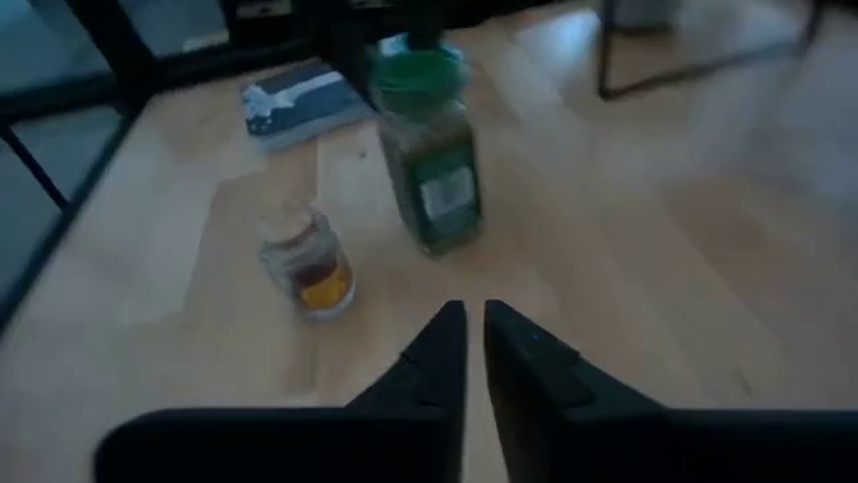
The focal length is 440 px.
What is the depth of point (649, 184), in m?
0.286
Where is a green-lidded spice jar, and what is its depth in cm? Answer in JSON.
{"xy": [416, 78], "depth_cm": 20.7}
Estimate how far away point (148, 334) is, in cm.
26.0
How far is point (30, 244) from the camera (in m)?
0.341
